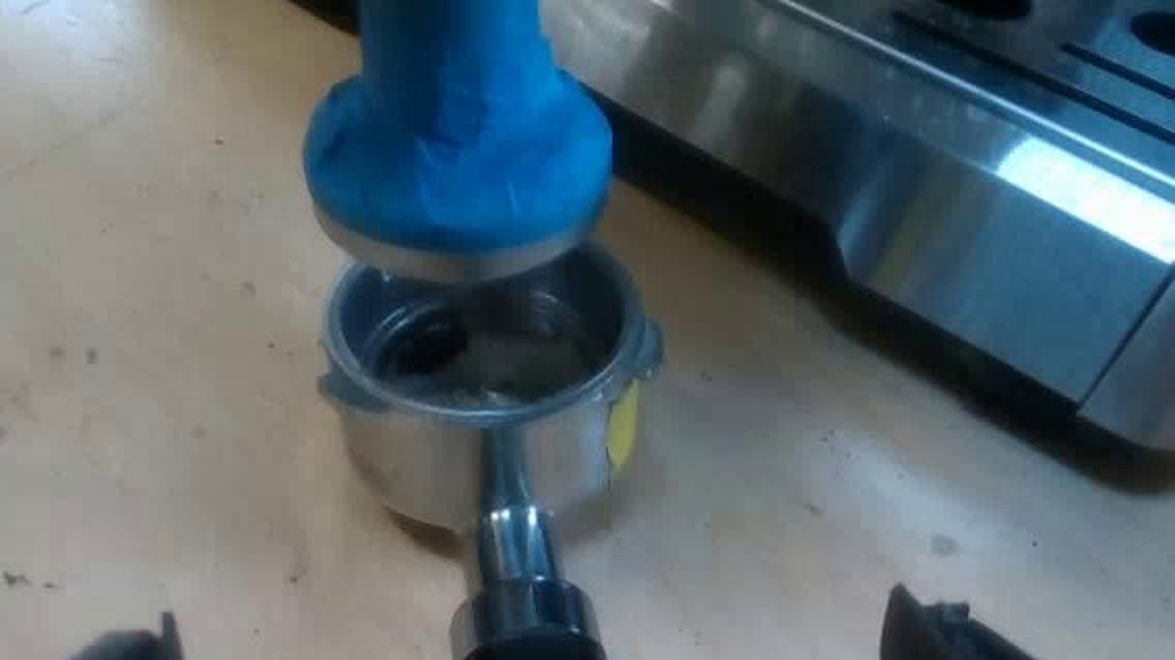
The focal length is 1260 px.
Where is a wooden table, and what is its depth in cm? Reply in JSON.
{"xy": [58, 348], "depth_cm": 27.3}
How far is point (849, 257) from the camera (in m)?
0.279
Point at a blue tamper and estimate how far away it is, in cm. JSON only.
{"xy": [456, 131], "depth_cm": 19.3}
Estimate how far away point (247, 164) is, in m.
0.315
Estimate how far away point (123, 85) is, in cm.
33.1
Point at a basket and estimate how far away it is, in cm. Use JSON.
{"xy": [489, 379], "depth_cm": 25.4}
